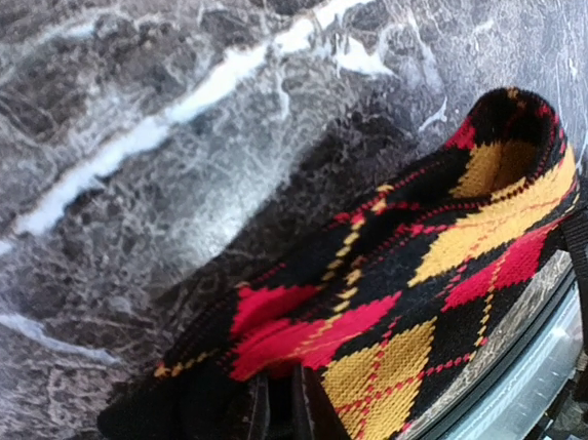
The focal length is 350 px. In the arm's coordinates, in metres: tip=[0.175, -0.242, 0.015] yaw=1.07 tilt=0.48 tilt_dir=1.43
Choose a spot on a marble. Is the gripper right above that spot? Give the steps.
Marble: pixel (169, 111)
Spot straight below the gripper: (269, 367)
Error right in the image: about -0.021 m
Error up in the image: about 0.075 m
Image right, in the arm's axes = (cos(yaw), sin(yaw)) = (cos(1.07), sin(1.07)) = (0.480, 0.877)
Image up, in the arm's axes = (-sin(yaw), cos(yaw)) = (-0.877, 0.480)
Move = error right * image right + error up * image up = -0.021 * (0.480, 0.877) + 0.075 * (-0.877, 0.480) = (-0.076, 0.018) m
Target = tip + move = (0.175, -0.242) + (-0.076, 0.018) = (0.099, -0.224) m
Length of the move = sqrt((-0.076)^2 + 0.018^2) = 0.078 m
Lined up (within 0.02 m)? 0.078 >= 0.02, so no
